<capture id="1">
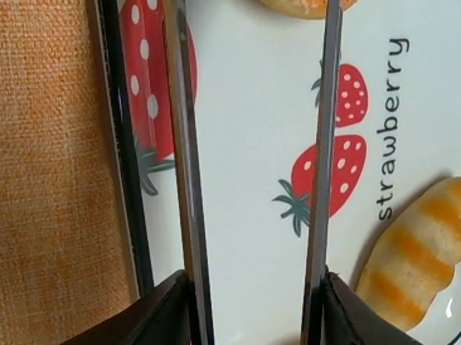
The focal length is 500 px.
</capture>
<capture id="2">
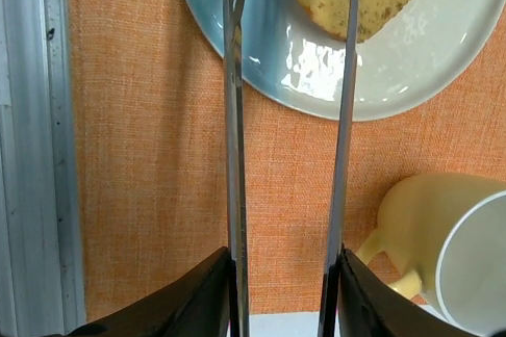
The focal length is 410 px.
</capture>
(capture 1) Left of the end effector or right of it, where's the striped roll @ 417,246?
right
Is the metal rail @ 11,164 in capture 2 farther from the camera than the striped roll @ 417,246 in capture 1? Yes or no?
no
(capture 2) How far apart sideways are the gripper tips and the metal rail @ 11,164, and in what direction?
0.167 meters to the left
